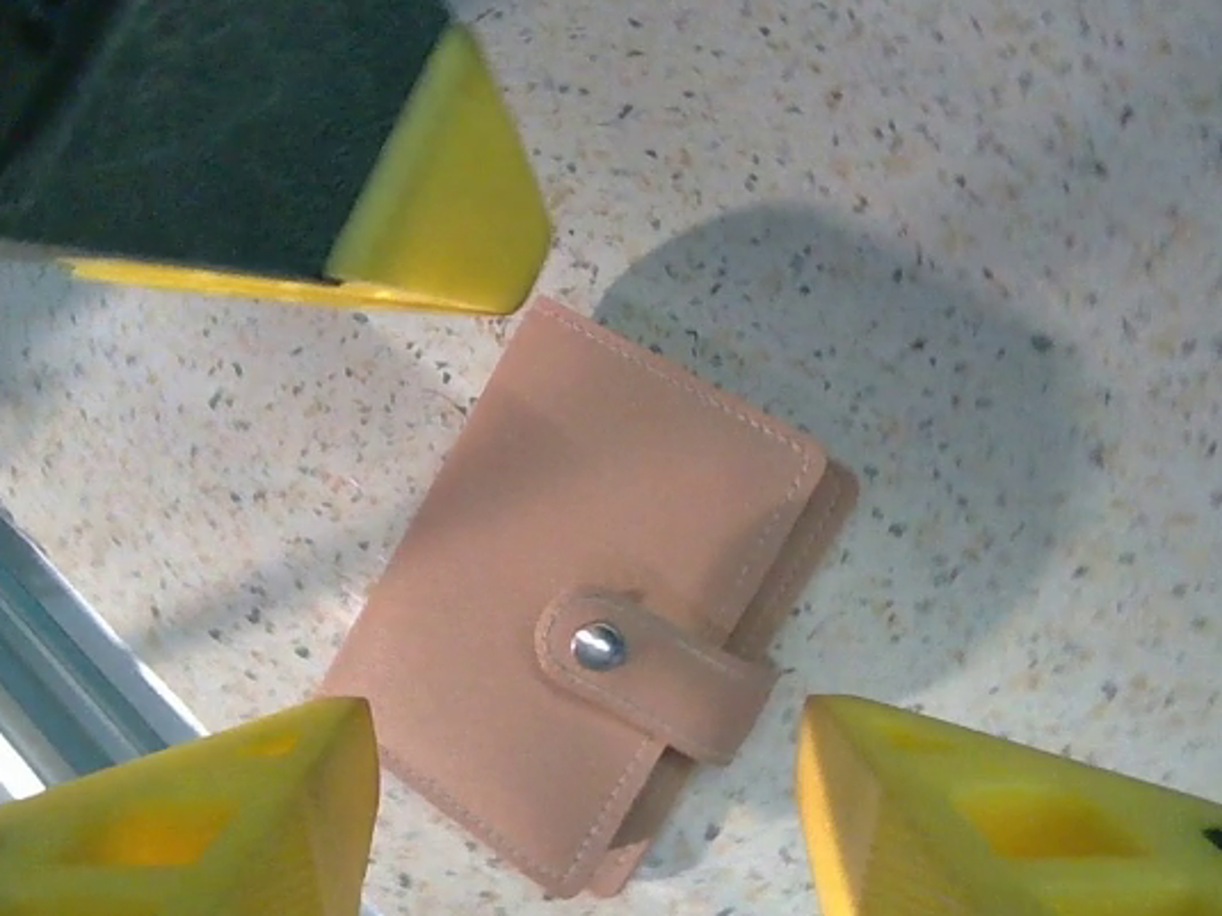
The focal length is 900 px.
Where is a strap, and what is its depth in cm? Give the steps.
Pixel: (661, 668)
Opposite edges: (540, 616), (753, 723)
Apparent span = sqrt((753 - 540)^2 + (723 - 616)^2) = 238 px
Physical span ≈ 4.5 cm
Distance from the camera = focal length * physical span / apparent span = 900 * 4.5 / 238 = 17.0 cm
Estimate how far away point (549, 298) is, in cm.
19.2
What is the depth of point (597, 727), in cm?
17.6
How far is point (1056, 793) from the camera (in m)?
0.07
